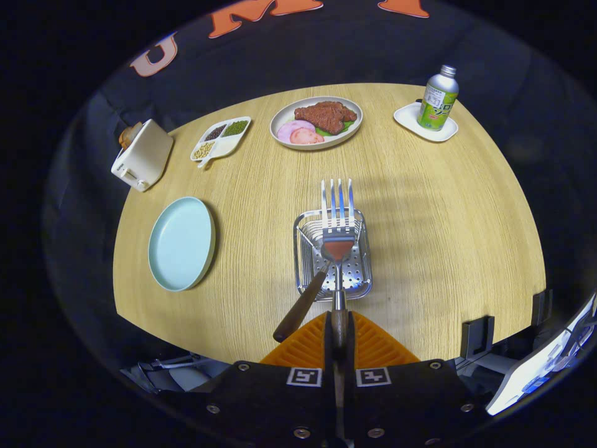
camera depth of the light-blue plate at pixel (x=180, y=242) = 15 inches.
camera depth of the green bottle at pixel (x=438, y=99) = 10 inches.
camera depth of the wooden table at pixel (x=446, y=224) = 10 inches.
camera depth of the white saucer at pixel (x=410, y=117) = 14 inches.
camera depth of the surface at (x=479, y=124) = 13 inches.
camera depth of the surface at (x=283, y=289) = 12 inches.
